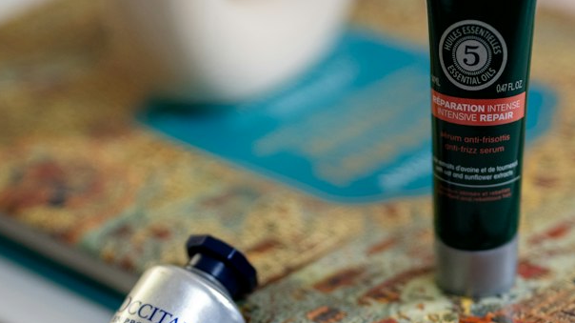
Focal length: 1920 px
<question>Would you say the blue cap located at 222,264 sits under 30cm away from the camera? (yes/no)</question>
<answer>no</answer>
<question>Would you say the dark green serum tube located at 480,64 sits under 110cm away from the camera? (yes/no)</question>
<answer>yes</answer>
<question>Would you say the spot at 206,170 sits under 100cm away from the camera? (yes/no)</question>
<answer>yes</answer>
